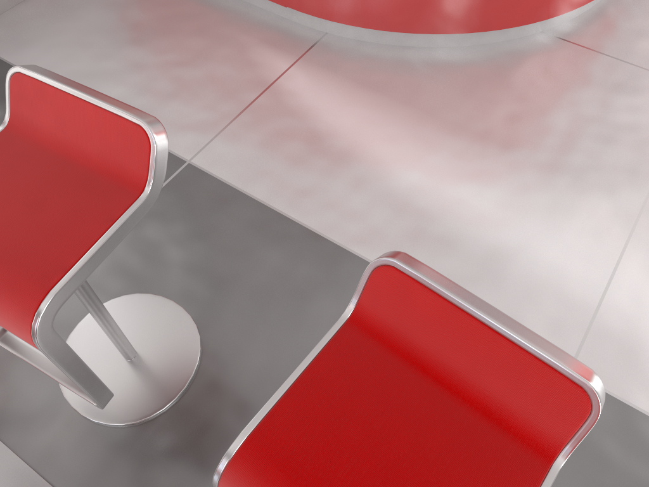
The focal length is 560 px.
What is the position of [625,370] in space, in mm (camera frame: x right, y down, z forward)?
(896, 376, 1671)

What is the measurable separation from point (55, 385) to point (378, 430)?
1.19 metres

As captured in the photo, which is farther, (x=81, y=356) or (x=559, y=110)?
(x=559, y=110)

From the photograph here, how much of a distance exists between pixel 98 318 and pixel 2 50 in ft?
5.68

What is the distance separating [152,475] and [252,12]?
2.08 meters

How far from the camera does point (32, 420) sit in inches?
62.7

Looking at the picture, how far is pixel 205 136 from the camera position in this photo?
87.3 inches

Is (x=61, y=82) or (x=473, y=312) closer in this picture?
(x=473, y=312)

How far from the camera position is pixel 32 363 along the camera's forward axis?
1.38m

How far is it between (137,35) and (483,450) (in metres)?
2.41

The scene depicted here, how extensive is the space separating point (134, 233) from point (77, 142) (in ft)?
2.76

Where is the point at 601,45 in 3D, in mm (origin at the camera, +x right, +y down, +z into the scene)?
(1244, -889, 2522)

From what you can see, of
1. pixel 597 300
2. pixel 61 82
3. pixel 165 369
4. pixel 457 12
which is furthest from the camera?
pixel 457 12

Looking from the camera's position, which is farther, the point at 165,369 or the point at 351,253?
the point at 351,253

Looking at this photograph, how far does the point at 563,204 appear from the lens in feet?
6.62

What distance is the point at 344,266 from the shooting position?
188 cm

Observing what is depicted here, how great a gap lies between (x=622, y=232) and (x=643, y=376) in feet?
1.74

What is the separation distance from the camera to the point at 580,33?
257cm

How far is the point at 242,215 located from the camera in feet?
6.54

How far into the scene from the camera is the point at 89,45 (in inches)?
99.7

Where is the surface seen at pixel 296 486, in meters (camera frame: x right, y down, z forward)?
(-0.04, 0.35, 0.80)

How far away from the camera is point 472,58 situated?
2476 millimetres

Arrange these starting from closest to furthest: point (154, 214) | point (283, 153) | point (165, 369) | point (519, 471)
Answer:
1. point (519, 471)
2. point (165, 369)
3. point (154, 214)
4. point (283, 153)
